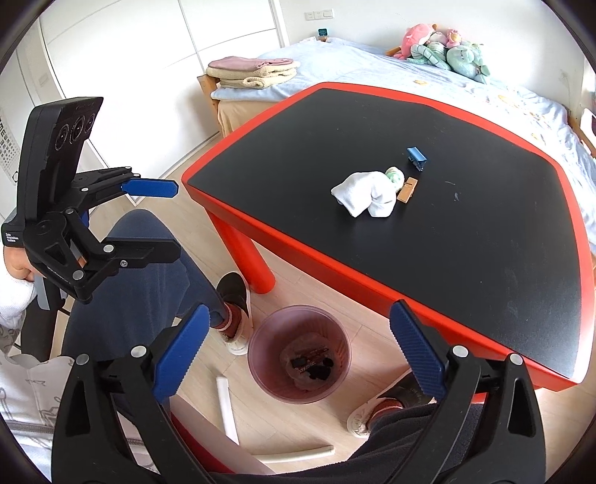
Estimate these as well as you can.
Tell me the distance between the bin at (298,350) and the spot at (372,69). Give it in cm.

118.9

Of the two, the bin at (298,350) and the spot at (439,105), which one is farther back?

bin at (298,350)

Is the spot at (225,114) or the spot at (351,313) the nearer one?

spot at (351,313)

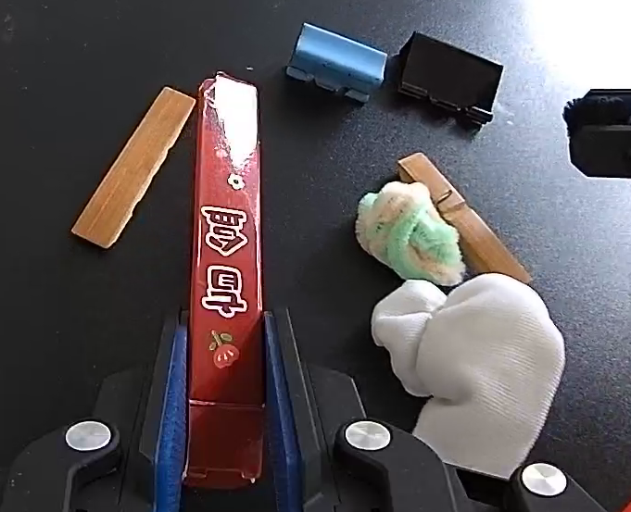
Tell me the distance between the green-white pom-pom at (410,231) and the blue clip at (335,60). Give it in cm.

6.4

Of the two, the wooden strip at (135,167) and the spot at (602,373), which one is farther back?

spot at (602,373)

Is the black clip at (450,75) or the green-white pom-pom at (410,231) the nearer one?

green-white pom-pom

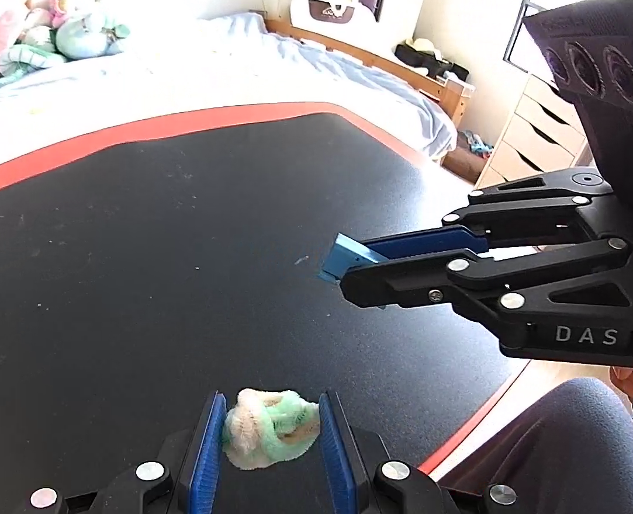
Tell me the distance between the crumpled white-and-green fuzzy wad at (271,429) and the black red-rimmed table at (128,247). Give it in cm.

22.6

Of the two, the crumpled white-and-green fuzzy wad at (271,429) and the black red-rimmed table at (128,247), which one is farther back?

black red-rimmed table

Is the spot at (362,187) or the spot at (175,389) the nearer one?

spot at (175,389)

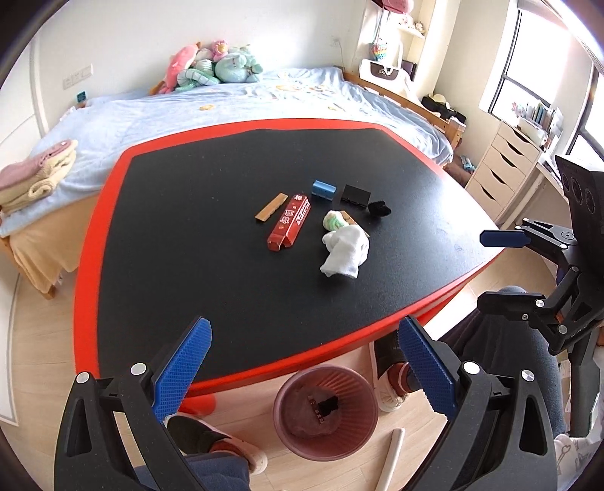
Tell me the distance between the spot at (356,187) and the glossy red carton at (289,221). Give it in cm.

15.3

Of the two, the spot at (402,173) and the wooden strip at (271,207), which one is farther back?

spot at (402,173)

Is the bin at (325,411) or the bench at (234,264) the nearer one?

bench

